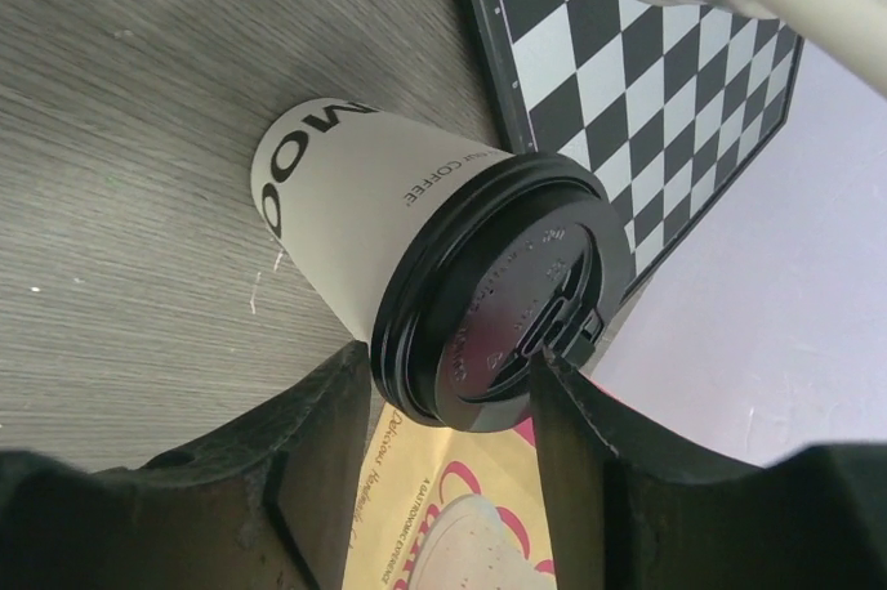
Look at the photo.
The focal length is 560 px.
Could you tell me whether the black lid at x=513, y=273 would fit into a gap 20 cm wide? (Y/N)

Y

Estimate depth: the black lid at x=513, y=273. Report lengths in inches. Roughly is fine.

It's 5 in away.

